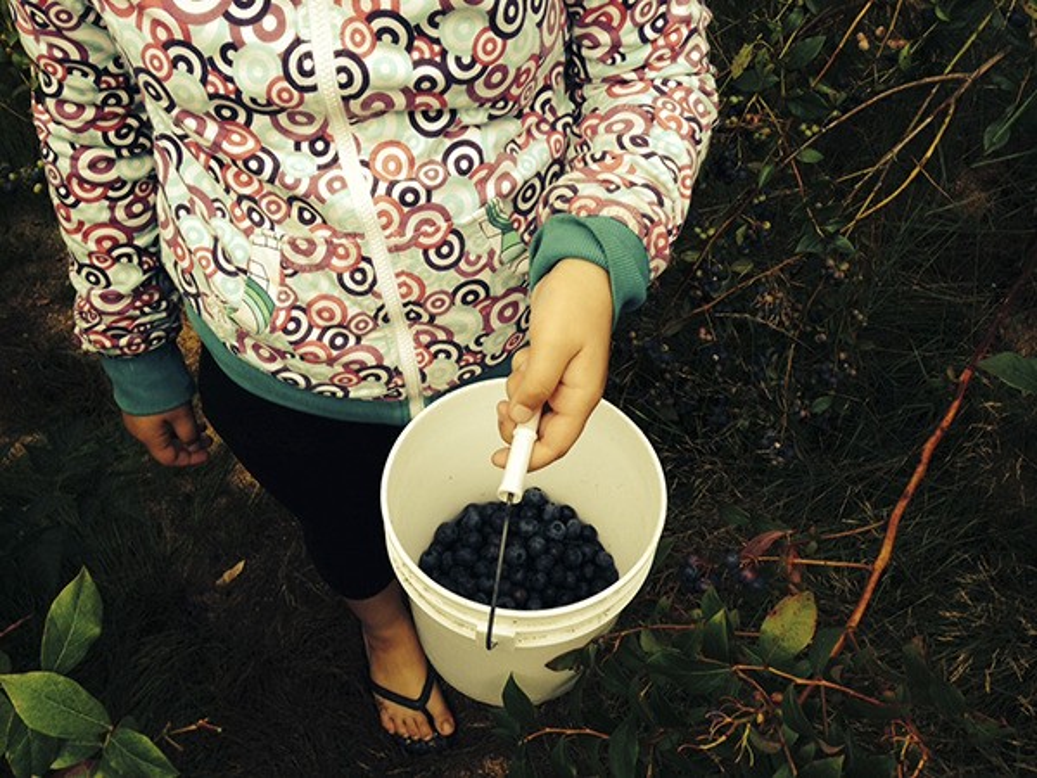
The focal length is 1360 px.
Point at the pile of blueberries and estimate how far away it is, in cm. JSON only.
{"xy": [529, 554], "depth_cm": 123.0}
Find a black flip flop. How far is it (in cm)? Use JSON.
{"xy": [419, 707], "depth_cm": 140.4}
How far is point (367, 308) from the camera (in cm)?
99.0
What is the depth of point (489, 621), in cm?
101.2
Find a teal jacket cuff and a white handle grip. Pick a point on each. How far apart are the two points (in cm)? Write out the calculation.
Teal jacket cuff: pixel (597, 251), depth ≈ 93.6 cm
White handle grip: pixel (519, 460), depth ≈ 93.2 cm
Gap in the image plane ≈ 15.3 cm
Depth gap = 93.6 - 93.2 = 0.4 cm
Straight-line distance = √(gap in the image plane² + depth gap²) = √(15.3² + 0.4²) = 15.3 cm
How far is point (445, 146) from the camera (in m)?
0.94
